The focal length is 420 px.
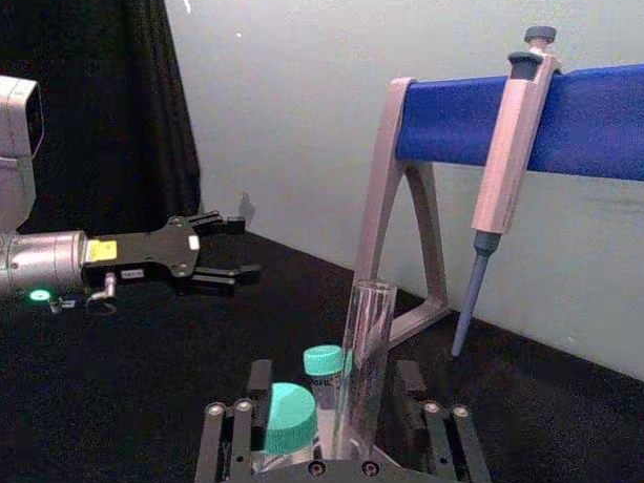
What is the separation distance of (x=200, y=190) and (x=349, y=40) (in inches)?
23.01

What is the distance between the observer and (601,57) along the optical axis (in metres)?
0.345

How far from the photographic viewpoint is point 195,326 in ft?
1.648

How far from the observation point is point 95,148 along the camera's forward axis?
2.898 ft

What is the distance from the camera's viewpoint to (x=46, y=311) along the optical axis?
552 mm

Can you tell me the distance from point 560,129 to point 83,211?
0.922m

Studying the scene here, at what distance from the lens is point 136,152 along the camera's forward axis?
0.941 m

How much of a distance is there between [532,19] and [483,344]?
12.57 inches

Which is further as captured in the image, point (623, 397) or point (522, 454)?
point (623, 397)

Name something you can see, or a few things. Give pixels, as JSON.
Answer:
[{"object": "tube", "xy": [362, 360]}]

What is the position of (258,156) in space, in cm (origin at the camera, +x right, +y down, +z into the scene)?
(-11.9, -15.9, 77.6)

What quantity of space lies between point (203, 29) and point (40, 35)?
0.308m

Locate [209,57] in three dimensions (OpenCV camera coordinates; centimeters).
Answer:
(-22.2, -36.5, 81.2)

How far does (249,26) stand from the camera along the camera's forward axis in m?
0.695

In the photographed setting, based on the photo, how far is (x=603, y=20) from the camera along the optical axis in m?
0.338

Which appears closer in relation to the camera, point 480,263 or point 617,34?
point 480,263

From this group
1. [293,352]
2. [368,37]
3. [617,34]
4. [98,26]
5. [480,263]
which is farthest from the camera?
[98,26]

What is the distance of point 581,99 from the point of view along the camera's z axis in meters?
0.266
